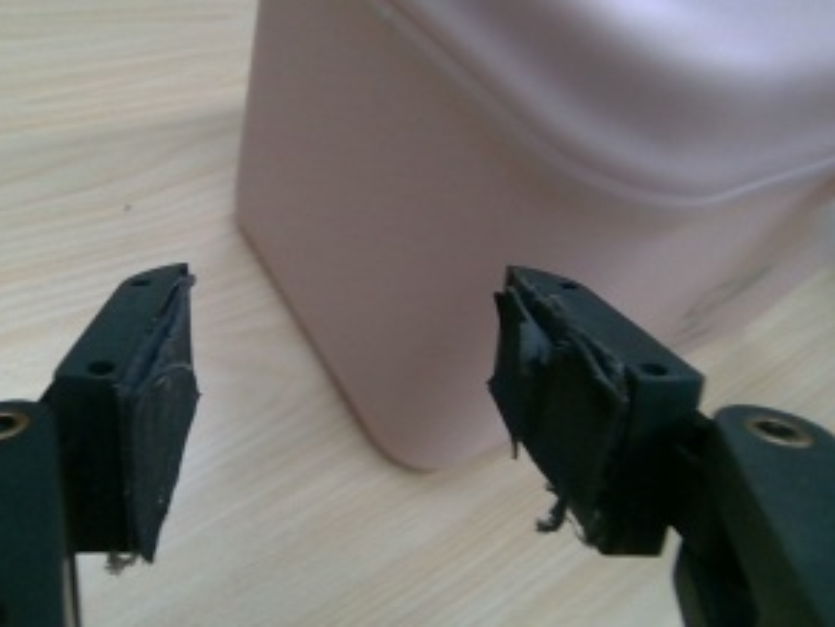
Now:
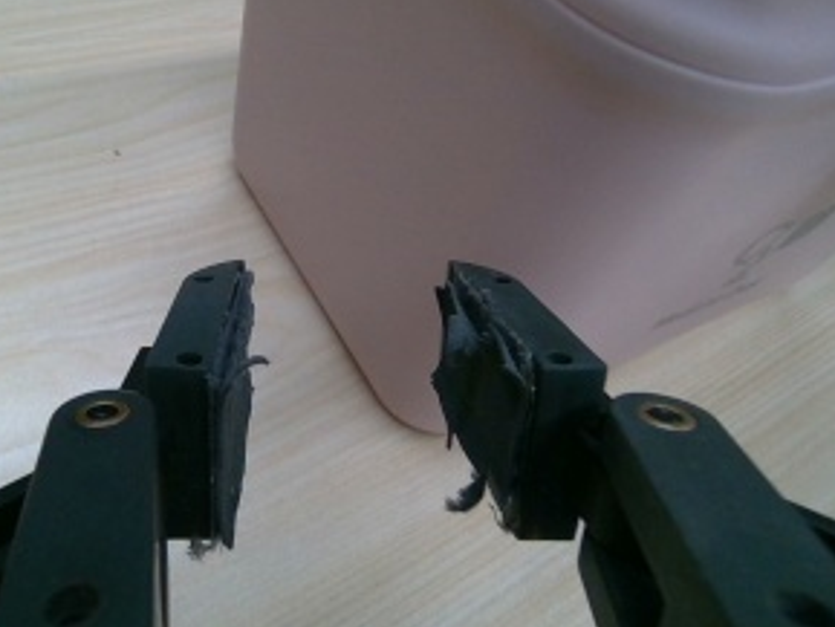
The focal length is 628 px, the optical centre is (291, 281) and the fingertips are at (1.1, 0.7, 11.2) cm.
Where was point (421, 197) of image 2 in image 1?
[411, 259]
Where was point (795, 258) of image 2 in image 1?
[744, 303]
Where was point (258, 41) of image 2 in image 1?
[261, 113]
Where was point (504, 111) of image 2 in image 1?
[484, 189]
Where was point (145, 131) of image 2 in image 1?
[153, 186]
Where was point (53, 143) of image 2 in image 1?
[68, 199]
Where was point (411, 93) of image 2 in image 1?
[403, 168]
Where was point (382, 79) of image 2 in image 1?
[376, 153]
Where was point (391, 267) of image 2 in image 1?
[384, 319]
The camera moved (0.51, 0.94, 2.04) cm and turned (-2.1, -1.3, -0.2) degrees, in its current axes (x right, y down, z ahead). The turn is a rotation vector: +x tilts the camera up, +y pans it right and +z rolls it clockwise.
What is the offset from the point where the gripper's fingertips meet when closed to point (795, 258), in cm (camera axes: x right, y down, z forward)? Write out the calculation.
Same point in image 1: (744, 303)
Lens distortion: small
Without the rotation = (744, 303) rotated by (2.1, 1.3, 0.2) degrees = (766, 282)
Disparity in x = 766 − 795 = -29 px
Pixels from centre = 766 − 291 = 475 px
Depth = (focal length × move right − pixels from centre × move ahead) / disparity = (628 × 0.51 − 475 × 2.04) / (-29) = (320.28 − 969) / (-29) = -648.72 / (-29) = 22.4 cm
Right of the camera ≈ 18.2 cm
Down from the camera ≈ -0.8 cm
Offset = (right, down, depth) − fingertips = (18.2, -0.8, 22.4) − (1.1, 0.7, 11.2) = (17.1, -1.5, 11.2) cm
Between the fingers? no
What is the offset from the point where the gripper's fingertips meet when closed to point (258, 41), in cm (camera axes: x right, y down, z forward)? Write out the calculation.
Same point in image 1: (261, 113)
Lens distortion: small
Without the rotation = (261, 113) rotated by (2.1, 1.3, 0.2) degrees = (276, 88)
Disparity in y = 88 − 41 = 47 px
Pixels from centre = 88 − 281 = -193 px
Depth = (focal length × move down − pixels from centre × move ahead) / disparity = (628 × 0.94 − (-193) × 2.04) / 47 = (590.32 − (-393.72)) / 47 = 984.04 / 47 = 20.9 cm
Right of the camera = (x − centre x) × depth / focal length = (258 − 291) × 20.9 / 628 = -1.1 cm
Down from the camera = (y − centre y) × depth / focal length = (41 − 281) × 20.9 / 628 = -8.0 cm
Offset = (right, down, depth) − fingertips = (-1.1, -8.0, 20.9) − (1.1, 0.7, 11.2) = (-2.2, -8.7, 9.7) cm
Between the fingers? no
